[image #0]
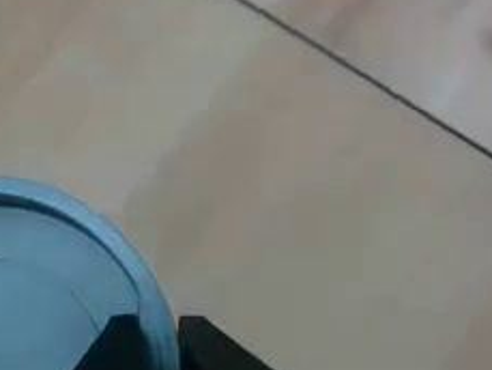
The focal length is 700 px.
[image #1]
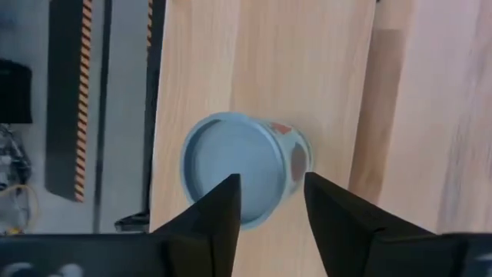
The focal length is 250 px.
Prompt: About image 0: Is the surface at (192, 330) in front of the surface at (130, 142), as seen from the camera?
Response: yep

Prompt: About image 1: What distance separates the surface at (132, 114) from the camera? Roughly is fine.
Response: The depth of the surface at (132, 114) is 156 centimeters.

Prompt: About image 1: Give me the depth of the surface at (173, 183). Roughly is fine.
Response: The surface at (173, 183) appears at a camera distance of 26 centimeters.

